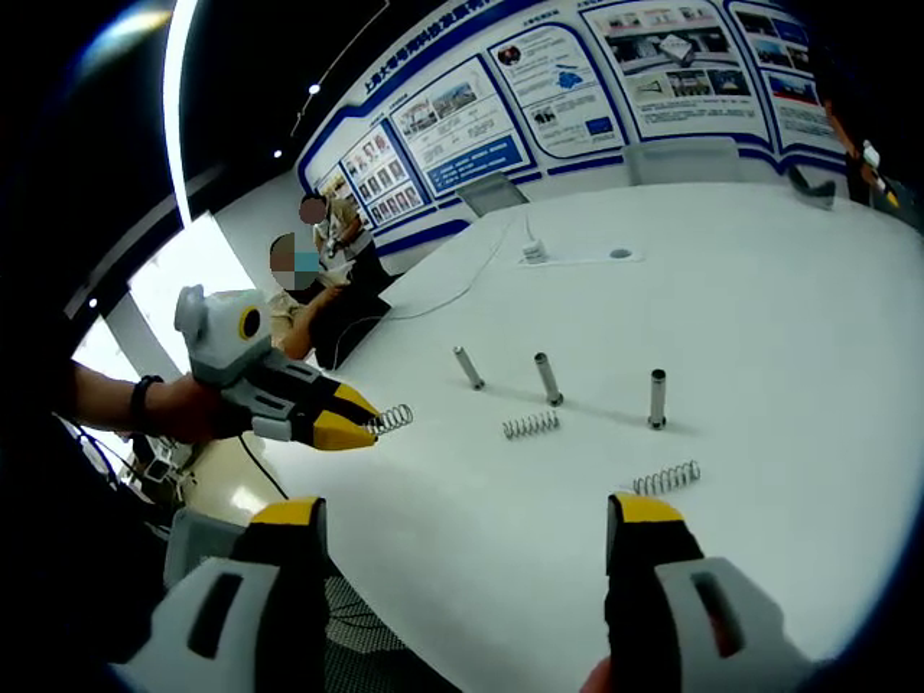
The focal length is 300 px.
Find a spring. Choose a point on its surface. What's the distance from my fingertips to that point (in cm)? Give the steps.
Where the fingertips would meet: pixel (477, 496), depth ~ 12.5 cm
Spring: pixel (534, 425), depth ~ 27.7 cm
Ahead = object depth - fingertip depth = 27.7 - 12.5 = 15.2 cm
Right of the fingertips ~ 5.9 cm
Down from the fingertips ~ 0.2 cm
Straight-line distance = sqrt(ahead**2 + right**2 + down**2) = sqrt(15.2**2 + 5.9**2 + 0.2**2) = 16.3 cm
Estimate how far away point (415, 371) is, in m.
0.452
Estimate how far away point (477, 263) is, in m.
0.725
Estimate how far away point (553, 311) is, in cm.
41.9
